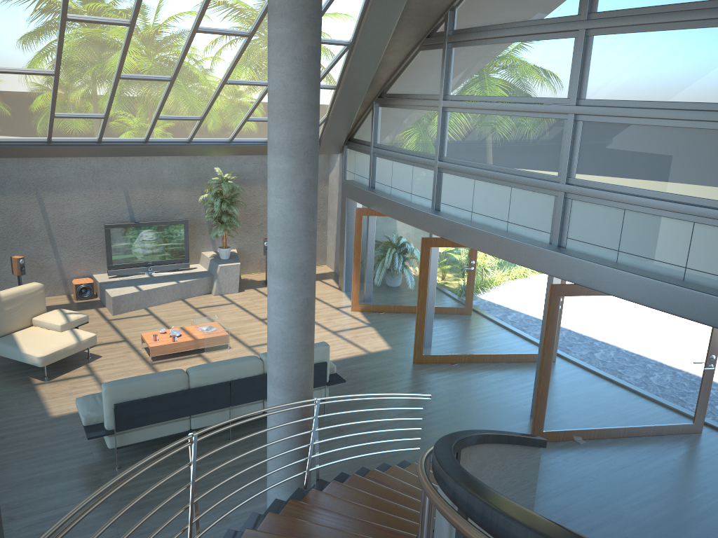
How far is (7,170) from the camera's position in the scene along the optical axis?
1095 centimetres

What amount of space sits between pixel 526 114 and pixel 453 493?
6368 millimetres

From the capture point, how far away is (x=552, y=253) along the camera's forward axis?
7.17 m

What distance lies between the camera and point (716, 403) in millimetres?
8566

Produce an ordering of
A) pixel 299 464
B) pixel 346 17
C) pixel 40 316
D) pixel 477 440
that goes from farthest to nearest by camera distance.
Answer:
1. pixel 40 316
2. pixel 346 17
3. pixel 299 464
4. pixel 477 440

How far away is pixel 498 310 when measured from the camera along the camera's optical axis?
9.46m

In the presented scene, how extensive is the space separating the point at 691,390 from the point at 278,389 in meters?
5.43

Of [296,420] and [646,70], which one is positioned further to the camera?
[646,70]

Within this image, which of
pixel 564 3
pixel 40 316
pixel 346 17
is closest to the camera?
pixel 564 3

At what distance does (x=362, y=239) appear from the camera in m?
11.4

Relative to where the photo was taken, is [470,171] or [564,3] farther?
[470,171]

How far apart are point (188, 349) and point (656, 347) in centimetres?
645

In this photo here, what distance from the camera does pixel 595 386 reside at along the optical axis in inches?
290

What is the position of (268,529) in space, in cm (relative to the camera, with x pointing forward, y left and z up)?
(406, 59, -170)

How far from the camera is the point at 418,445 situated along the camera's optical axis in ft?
23.8

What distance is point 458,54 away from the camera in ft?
28.8

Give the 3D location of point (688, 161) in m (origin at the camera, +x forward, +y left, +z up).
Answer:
(6.01, -3.19, 1.04)

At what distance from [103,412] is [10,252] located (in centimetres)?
618

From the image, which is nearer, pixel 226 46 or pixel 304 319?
pixel 304 319

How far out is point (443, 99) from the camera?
359 inches

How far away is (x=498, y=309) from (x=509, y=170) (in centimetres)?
237

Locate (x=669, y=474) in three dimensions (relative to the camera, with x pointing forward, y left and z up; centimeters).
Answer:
(689, -344, -228)

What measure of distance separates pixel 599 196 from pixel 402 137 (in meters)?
4.32
